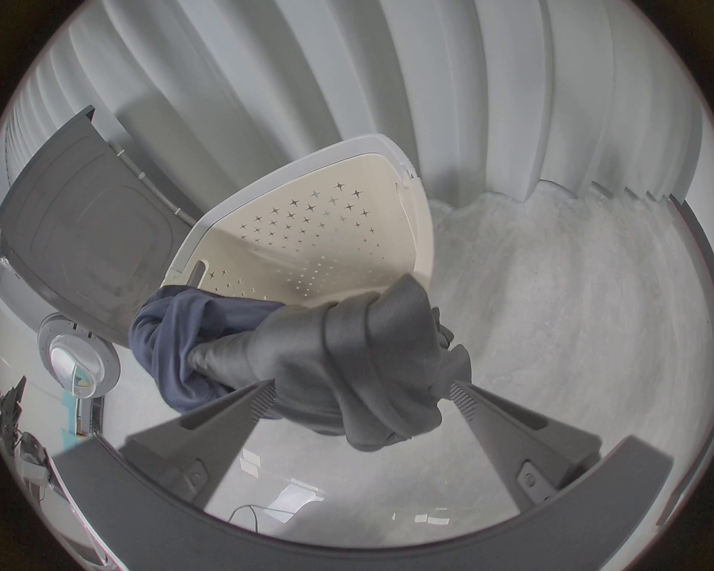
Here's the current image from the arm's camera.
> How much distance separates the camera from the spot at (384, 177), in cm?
That's 23.1cm.
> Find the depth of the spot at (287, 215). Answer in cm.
That's 31.8cm.
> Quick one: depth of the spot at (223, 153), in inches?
Depth: 15.9in.
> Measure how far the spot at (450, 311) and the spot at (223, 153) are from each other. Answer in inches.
28.4in
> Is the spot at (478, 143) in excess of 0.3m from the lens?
Yes.
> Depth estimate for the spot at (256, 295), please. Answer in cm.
42.6cm from the camera.
